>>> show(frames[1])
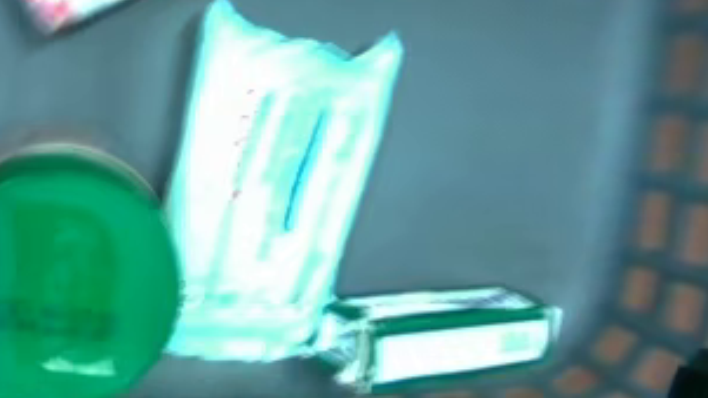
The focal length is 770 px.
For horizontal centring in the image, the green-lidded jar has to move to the right.
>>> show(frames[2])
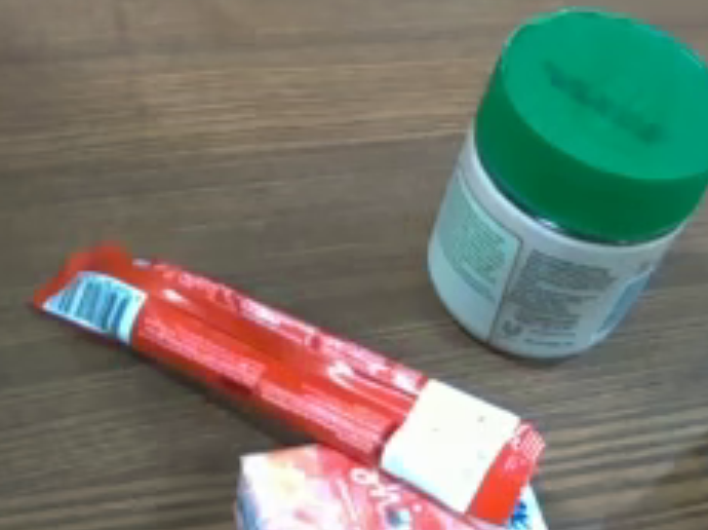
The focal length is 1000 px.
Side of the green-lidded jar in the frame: right.
